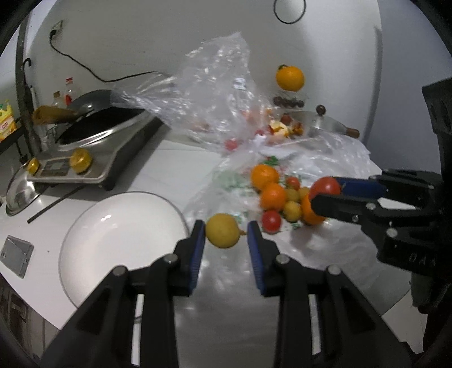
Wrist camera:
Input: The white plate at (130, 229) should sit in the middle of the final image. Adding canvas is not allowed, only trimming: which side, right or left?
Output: right
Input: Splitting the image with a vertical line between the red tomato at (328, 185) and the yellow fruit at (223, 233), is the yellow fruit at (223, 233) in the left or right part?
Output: left
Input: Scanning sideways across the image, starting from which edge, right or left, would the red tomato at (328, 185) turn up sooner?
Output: right
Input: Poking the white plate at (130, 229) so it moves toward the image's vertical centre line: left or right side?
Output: left
